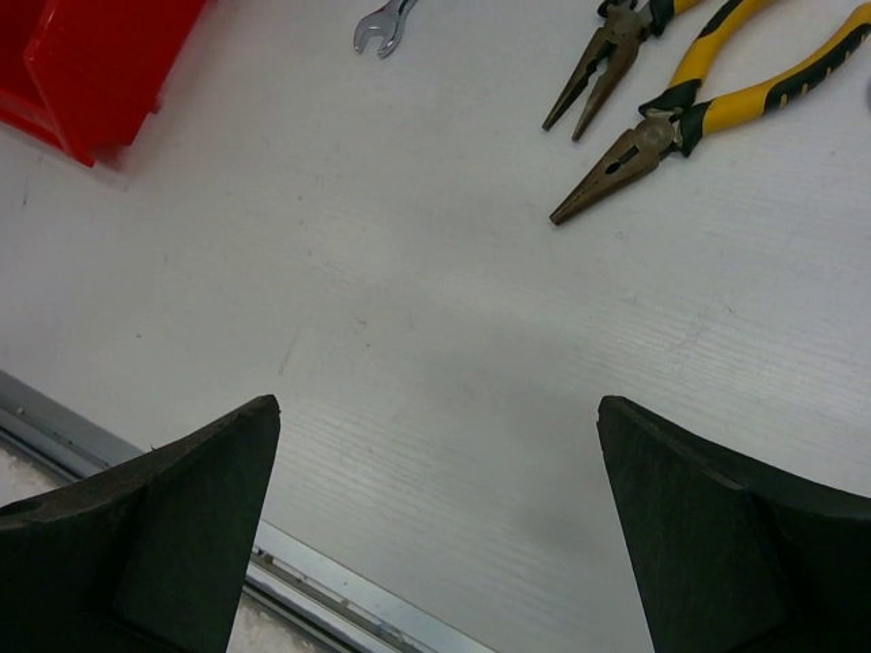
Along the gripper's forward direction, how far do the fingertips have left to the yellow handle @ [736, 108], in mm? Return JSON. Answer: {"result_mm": 149}
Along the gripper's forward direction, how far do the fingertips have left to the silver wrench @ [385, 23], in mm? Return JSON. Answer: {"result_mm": 265}
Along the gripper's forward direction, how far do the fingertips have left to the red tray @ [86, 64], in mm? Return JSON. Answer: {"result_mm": 244}
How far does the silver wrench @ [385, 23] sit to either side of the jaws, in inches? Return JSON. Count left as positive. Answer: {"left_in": 1.2}
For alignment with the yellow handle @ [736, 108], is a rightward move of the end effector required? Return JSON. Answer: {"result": true}
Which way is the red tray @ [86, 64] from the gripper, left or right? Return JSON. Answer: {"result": "left"}
